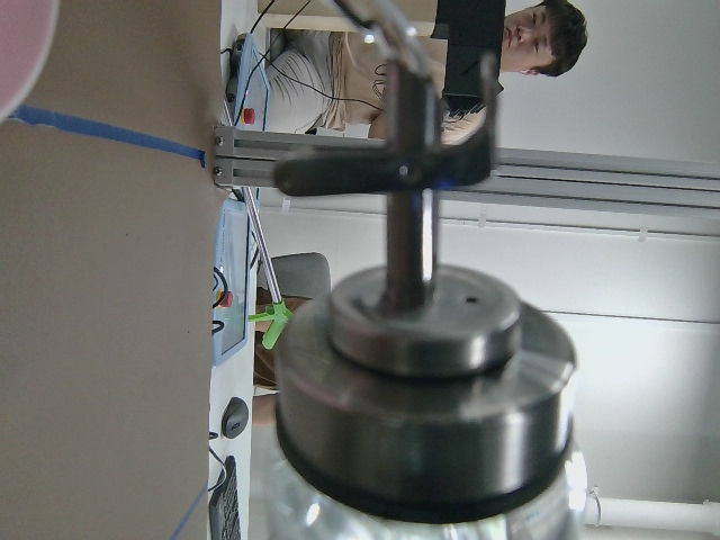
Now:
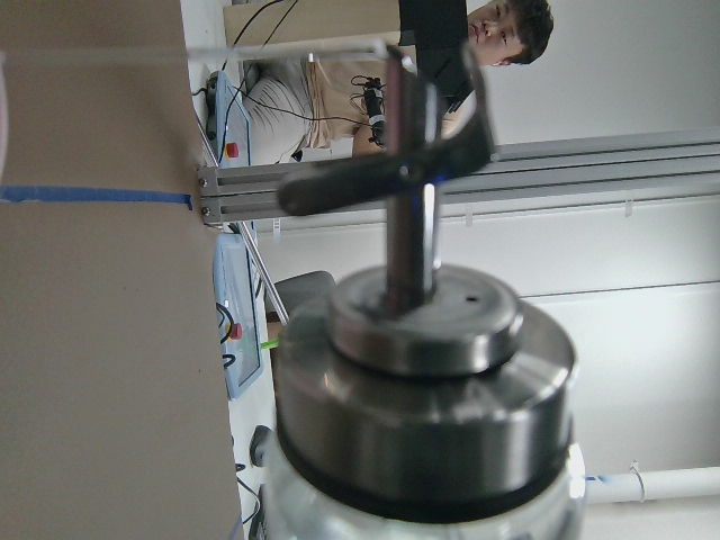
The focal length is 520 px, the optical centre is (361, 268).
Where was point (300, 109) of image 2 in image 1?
[321, 86]
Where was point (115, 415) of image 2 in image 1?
[100, 362]
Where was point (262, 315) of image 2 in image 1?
[253, 287]
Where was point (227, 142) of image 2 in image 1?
[245, 107]
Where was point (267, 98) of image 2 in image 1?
[289, 70]
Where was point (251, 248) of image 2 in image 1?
[253, 218]
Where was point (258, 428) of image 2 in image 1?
[233, 399]
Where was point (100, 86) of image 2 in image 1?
[132, 22]
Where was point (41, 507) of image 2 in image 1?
[13, 444]
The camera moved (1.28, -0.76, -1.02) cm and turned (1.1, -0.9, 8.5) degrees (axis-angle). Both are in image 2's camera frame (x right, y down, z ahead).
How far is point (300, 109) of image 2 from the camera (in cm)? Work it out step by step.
In image 1: (321, 86)
Lens distortion: small
With the camera's turn undone = (321, 86) rotated by (-1.1, 0.9, -8.5) degrees = (304, 105)
Parallax in x = 304 - 300 = 4 px, too small to triangulate
Depth by eye: about 157.1 cm
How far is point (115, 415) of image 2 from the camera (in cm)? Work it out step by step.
In image 1: (100, 362)
Lens distortion: small
With the camera's turn undone = (100, 362) rotated by (-1.1, 0.9, -8.5) degrees = (126, 408)
Parallax in x = 126 - 115 = 11 px
Pixels from centre = 126 - 361 = -235 px
Depth = (focal length * move right - pixels from centre * move ahead) / parallax = (520 * 1.28 - (-235) * (-1.02)) / 11 = (665.6 - 239.7) / 11 = 425.9 / 11 = 38.7 cm
